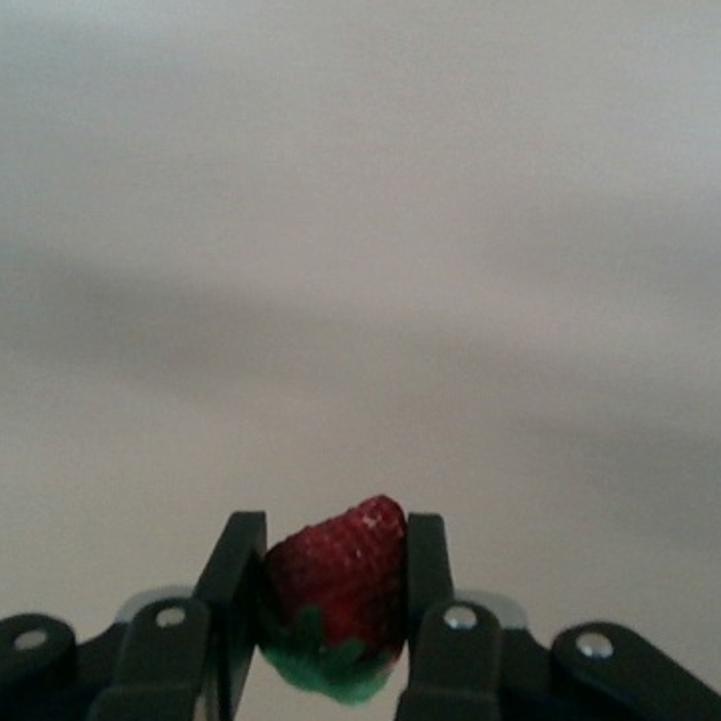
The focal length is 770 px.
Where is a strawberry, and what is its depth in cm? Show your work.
Position in the image: (333, 596)
Opposite edges: (333, 518), (333, 696)
Size in pixels = 696 - 518 = 178 px
Real size: about 3.2 cm
Depth = focal length * real size / size in pixels = 770 * 3.2 / 178 = 13.8 cm
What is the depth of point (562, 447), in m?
0.293
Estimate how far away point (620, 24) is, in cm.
25.5
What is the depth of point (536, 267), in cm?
27.7
